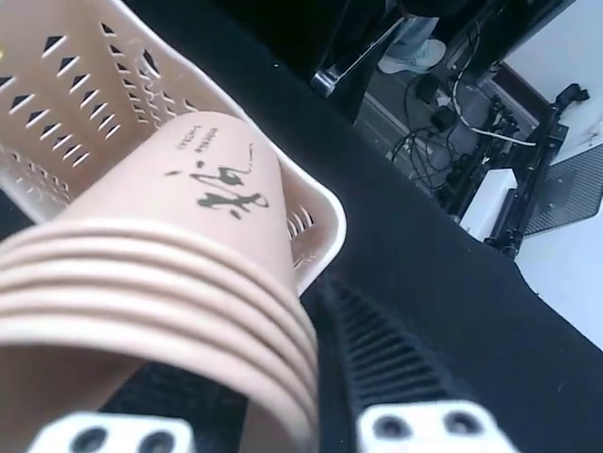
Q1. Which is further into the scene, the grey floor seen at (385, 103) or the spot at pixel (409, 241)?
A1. My answer is the grey floor seen at (385, 103).

